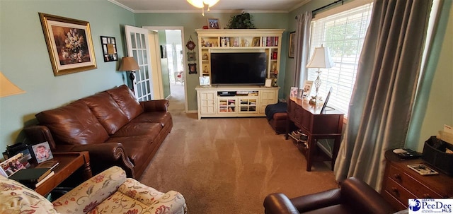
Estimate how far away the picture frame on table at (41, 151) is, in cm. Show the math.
Opposite edges: (32, 155), (50, 149)
Actual span ≈ 15.9 cm
Span in pixels = √((50 − 32)² + (155 − 149)²) = 19 px
Focal length ≈ 200 px
Depth = focal length × actual span ÷ span in pixels = 200 × 15.9 ÷ 19 = 167.4 cm
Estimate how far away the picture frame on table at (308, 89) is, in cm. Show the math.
Opposite edges: (309, 80), (305, 97)
Actual span ≈ 26.0 cm
Span in pixels = √((309 − 305)² + (97 − 80)²) = 17 px
Depth = focal length × actual span ÷ span in pixels = 200 × 26.0 ÷ 17 = 305.9 cm
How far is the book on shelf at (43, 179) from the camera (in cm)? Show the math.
Opposite edges: (35, 187), (54, 171)
Actual span ≈ 17.3 cm
Span in pixels = √((54 − 35)² + (187 − 171)²) = 25 px
Depth = focal length × actual span ÷ span in pixels = 200 × 17.3 ÷ 25 = 138.4 cm
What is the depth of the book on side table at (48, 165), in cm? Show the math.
Opposite edges: (35, 167), (59, 162)
Actual span ≈ 19.3 cm
Span in pixels = √((59 − 35)² + (167 − 162)²) = 25 px
Depth = focal length × actual span ÷ span in pixels = 200 × 19.3 ÷ 25 = 154.4 cm
